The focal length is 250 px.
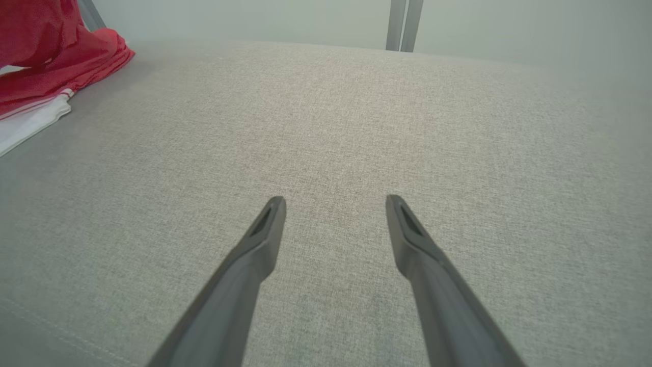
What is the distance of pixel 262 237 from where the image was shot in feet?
0.267

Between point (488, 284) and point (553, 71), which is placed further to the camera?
point (553, 71)

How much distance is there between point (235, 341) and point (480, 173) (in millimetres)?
219

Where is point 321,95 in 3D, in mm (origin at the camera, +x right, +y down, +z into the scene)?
(-5, -102, 293)

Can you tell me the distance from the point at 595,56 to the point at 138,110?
92.5 cm

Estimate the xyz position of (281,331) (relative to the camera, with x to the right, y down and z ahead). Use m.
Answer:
(-0.027, 0.093, 0.155)

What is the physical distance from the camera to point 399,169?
0.215 m

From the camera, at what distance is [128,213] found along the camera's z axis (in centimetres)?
20.7

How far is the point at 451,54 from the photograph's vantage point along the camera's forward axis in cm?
64.9

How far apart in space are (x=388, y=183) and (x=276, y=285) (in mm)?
115

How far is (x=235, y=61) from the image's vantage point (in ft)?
1.223

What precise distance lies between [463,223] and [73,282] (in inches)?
11.74

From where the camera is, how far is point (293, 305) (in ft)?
0.529

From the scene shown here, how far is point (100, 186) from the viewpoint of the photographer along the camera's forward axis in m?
0.226

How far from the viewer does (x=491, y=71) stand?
1.121ft

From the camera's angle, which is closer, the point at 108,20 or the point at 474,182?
the point at 474,182

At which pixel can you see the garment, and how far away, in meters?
(56,61), 0.313 meters
